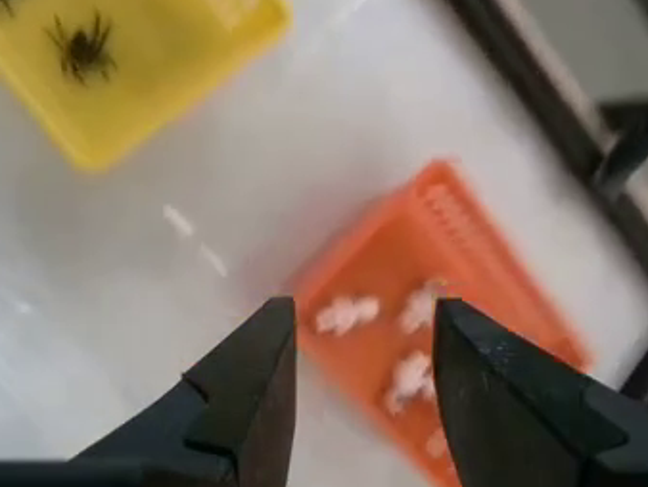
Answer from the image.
1. To get the orange basket at (424, 242) to the black spider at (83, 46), which way does it have to go in the frame: down or up?
Up
2. is the black spider on the left or right of the robot's hand in this shot?
Left
3. In what sideways direction, relative to this photo, does the orange basket at (424, 242) have to be moved to line up with the gripper?
Left
4. Would a 14 in advance along the gripper axis leave the fingertips short of the level of the orange basket at (424, 242)? Write 1 for yes and 0 for no.
0
